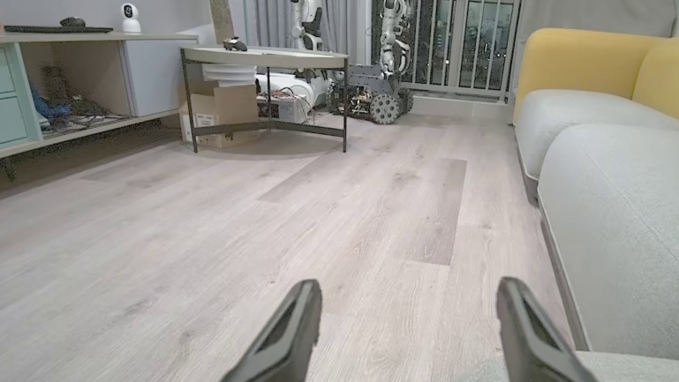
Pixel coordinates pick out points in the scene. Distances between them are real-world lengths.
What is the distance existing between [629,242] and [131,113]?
6.584 ft

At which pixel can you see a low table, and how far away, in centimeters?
(265, 58), 202.5 centimeters

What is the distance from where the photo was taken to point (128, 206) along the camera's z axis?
1568mm

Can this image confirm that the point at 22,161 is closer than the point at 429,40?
Yes

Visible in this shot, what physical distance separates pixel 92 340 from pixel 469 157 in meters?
1.827

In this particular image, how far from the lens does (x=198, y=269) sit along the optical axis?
1156 millimetres

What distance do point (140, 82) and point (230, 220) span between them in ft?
3.182

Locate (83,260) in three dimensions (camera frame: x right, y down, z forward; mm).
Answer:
(-648, 182, 1214)

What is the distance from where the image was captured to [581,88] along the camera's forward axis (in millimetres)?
2351

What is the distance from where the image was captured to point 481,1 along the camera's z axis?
11.290ft

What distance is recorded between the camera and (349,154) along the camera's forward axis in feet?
7.324

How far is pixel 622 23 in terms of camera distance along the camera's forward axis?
2.787 m

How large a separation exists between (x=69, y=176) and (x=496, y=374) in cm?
194.0

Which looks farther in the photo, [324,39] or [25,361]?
[324,39]

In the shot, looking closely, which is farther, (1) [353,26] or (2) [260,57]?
(1) [353,26]

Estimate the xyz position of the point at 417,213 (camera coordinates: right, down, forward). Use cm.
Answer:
(27.1, 8.1, 151.0)

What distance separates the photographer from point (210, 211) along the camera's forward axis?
4.993 feet

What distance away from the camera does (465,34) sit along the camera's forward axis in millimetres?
3544
